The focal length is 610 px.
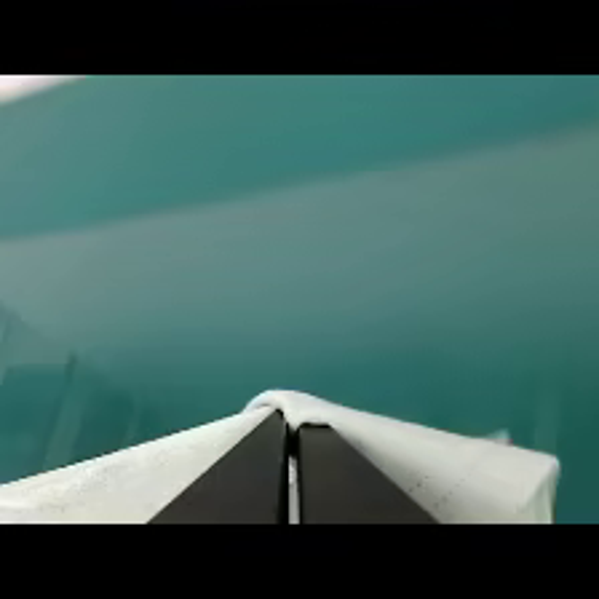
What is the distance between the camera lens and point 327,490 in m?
0.114

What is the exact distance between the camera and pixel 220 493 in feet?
0.372

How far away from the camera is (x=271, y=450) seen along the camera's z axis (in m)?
0.134

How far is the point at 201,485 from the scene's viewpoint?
117 mm

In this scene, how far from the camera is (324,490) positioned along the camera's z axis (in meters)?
0.115
